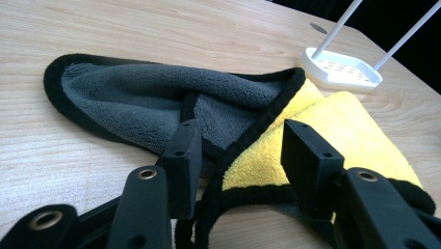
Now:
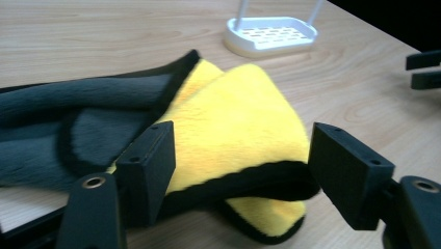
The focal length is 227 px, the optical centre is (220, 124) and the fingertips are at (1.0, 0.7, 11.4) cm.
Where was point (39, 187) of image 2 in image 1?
[157, 151]
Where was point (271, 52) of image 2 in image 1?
[338, 86]
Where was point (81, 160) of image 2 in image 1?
[205, 138]
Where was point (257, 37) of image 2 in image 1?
[327, 70]
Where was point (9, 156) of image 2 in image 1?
[146, 118]
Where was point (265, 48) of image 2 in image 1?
[334, 81]
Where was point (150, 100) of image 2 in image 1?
[259, 101]
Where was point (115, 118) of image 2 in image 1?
[224, 110]
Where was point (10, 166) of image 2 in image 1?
[144, 127]
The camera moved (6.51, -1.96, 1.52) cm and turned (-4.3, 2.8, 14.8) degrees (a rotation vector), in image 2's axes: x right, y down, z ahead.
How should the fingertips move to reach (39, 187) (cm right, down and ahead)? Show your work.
In image 1: (157, 151)
Lens distortion: small
Corrected for the turn = (157, 151) rotated by (4.3, -2.8, -14.8) degrees = (153, 151)
Disparity in x = 153 − 39 = 114 px
Pixels from centre = 153 − 220 = -67 px
Depth = (focal length × move right − pixels from centre × move ahead) ÷ disparity = (227 × 6.51 − (-67) × 1.52) ÷ 114 = (1477.77 − (-101.84)) ÷ 114 = 1579.61 ÷ 114 = 13.9 cm
Right of the camera ≈ -11.3 cm
Down from the camera ≈ 3.9 cm
Offset = (right, down, depth) − fingertips = (-11.3, 3.9, 13.9) − (1.0, 0.7, 11.4) = (-12.3, 3.2, 2.5) cm
Would the fingertips close on that exact spot? no
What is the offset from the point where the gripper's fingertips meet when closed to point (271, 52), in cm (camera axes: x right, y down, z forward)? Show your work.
In image 1: (338, 86)
Lens distortion: small
Corrected for the turn = (338, 86) rotated by (4.3, -2.8, -14.8) degrees = (311, 42)
Disparity in x = 311 − 271 = 40 px
Pixels from centre = 311 − 220 = 91 px
Depth = (focal length × move right − pixels from centre × move ahead) ÷ disparity = (227 × 6.51 − 91 × 1.52) ÷ 40 = (1477.77 − 138.32) ÷ 40 = 1339.45 ÷ 40 = 33.5 cm
Right of the camera ≈ 7.6 cm
Down from the camera ≈ -10.8 cm
Offset = (right, down, depth) − fingertips = (7.6, -10.8, 33.5) − (1.0, 0.7, 11.4) = (6.6, -11.5, 22.1) cm
Would the fingertips close on that exact spot? no
